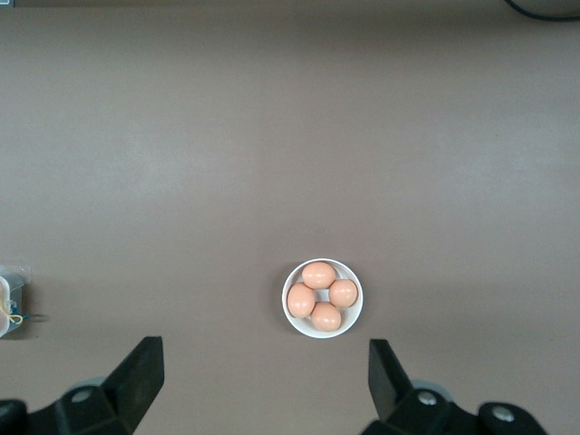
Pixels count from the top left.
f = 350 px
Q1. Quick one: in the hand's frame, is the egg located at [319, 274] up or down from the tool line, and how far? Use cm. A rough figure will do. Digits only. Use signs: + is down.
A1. +6

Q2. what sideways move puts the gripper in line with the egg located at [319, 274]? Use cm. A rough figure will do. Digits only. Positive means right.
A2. +5

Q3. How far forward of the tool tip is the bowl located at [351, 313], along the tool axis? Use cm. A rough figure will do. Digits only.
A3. 35

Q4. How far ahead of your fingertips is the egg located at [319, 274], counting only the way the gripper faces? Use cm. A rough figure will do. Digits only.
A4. 35

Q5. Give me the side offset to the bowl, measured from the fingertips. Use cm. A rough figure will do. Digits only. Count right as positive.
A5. +10

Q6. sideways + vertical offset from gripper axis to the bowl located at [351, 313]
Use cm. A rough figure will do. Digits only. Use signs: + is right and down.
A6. [+10, +12]

